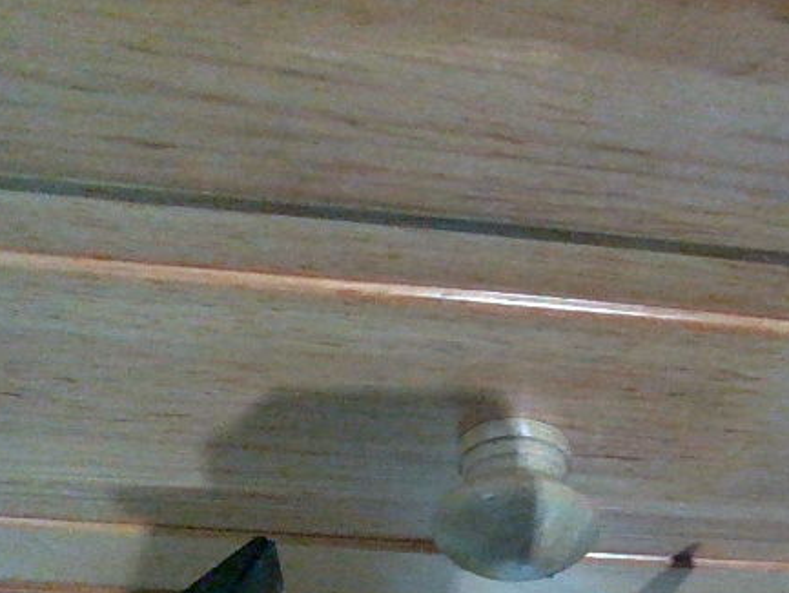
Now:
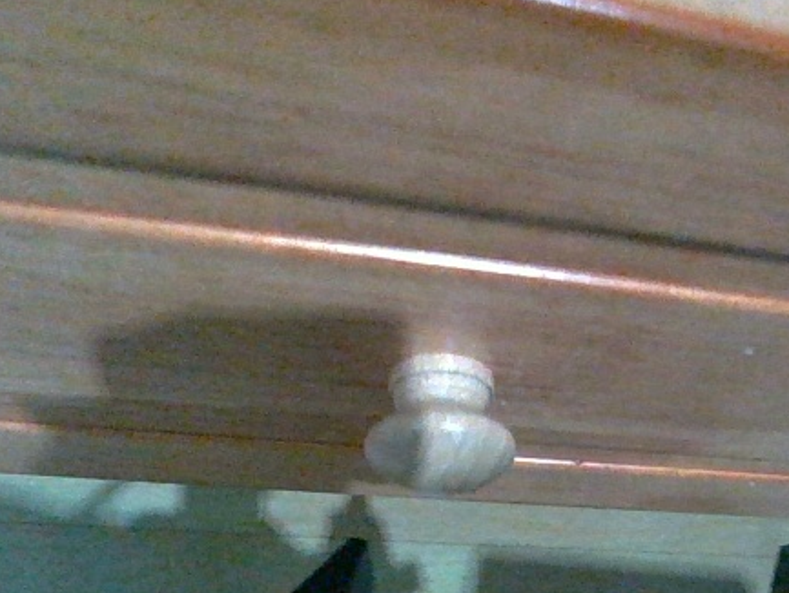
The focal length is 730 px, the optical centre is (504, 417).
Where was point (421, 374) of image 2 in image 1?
moved
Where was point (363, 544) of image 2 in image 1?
on the gripper
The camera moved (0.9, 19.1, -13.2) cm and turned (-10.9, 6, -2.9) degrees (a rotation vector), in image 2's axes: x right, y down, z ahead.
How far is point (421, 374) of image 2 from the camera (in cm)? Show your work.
Same point in image 1: it moved, so can't triangulate
Depth by eye: about 10.4 cm
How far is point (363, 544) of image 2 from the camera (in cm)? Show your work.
Same point in image 1: it moves with the camera, so can't triangulate
Depth by eye: about 9.9 cm
